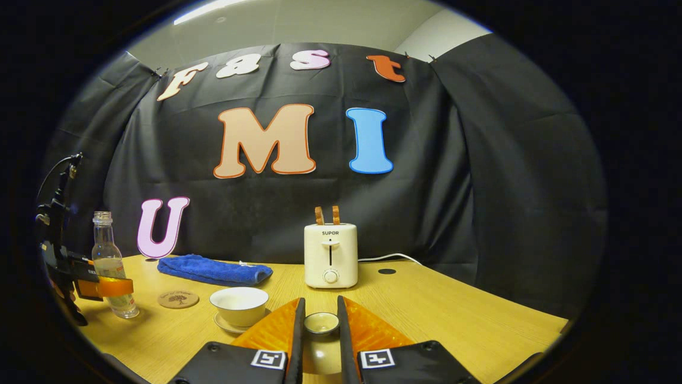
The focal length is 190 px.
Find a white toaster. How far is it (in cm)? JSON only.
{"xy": [329, 238], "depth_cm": 42.1}
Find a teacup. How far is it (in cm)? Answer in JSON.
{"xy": [239, 302], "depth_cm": 25.5}
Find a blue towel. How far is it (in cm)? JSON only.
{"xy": [188, 266], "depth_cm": 44.8}
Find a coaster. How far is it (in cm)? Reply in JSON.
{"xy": [175, 299], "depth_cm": 26.9}
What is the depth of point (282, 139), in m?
0.650
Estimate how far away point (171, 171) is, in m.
0.620
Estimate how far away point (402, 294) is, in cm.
36.0
